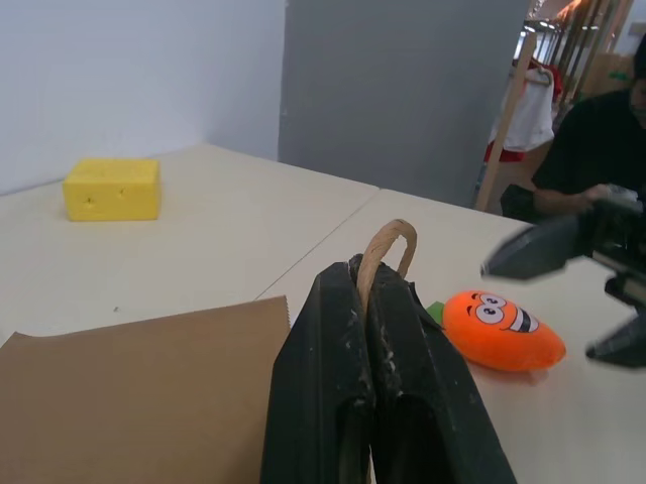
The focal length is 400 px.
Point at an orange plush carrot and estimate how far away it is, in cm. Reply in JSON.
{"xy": [505, 332], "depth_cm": 29.8}
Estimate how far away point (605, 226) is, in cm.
19.1
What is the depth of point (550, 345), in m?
0.294
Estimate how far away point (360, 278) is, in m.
0.077
